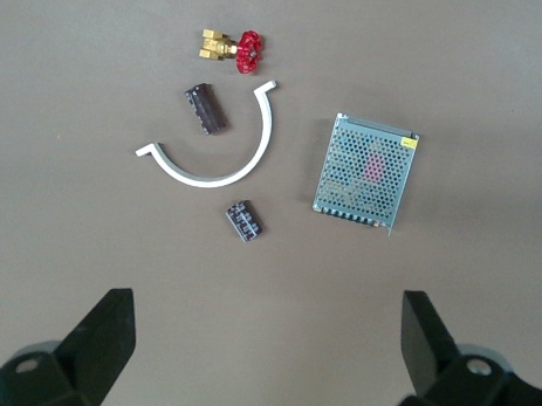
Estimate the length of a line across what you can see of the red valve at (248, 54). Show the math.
Physical span ≈ 4.8 cm
Endpoints: (245, 72), (253, 32)
Span in pixels = √((253 - 245)² + (72 - 32)²) = 41 px
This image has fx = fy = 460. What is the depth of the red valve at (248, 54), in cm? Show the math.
Depth = focal length × physical span / span in pixels = 460 × 4.8 / 41 = 53.9 cm
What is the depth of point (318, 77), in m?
0.572
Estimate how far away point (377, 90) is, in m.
0.570
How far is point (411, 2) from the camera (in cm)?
55.2
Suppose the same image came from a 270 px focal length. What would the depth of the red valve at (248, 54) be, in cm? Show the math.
Depth = focal length × physical span / span in pixels = 270 × 4.8 / 41 = 31.6 cm
